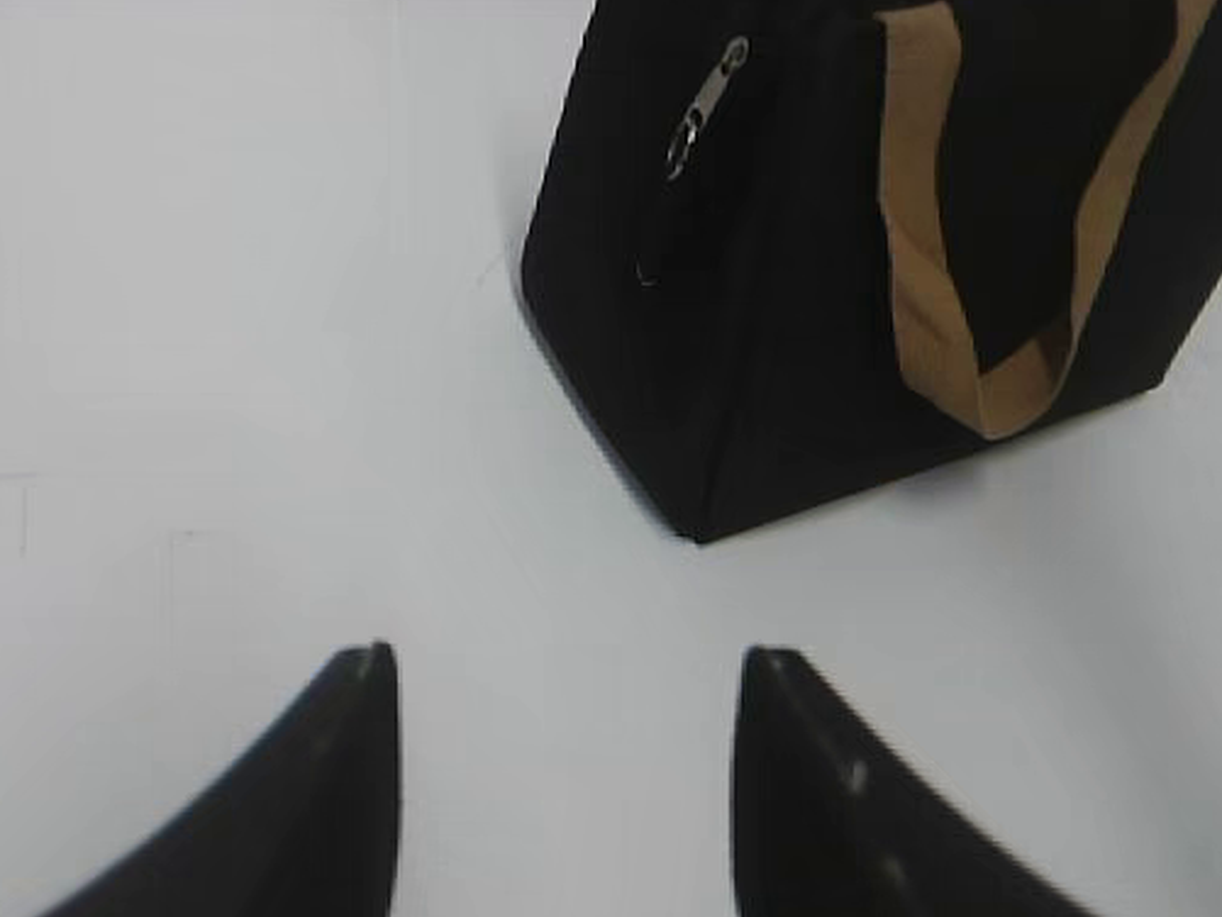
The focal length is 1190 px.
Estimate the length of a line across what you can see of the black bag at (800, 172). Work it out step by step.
Physical span ≈ 24.2 cm
Opposite edges: (563, 104), (1213, 290)
Span in pixels = sqrt((1213 - 563)^2 + (290 - 104)^2) = 676 px
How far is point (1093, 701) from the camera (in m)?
0.397
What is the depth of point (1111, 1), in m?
0.335
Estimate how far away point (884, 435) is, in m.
0.409
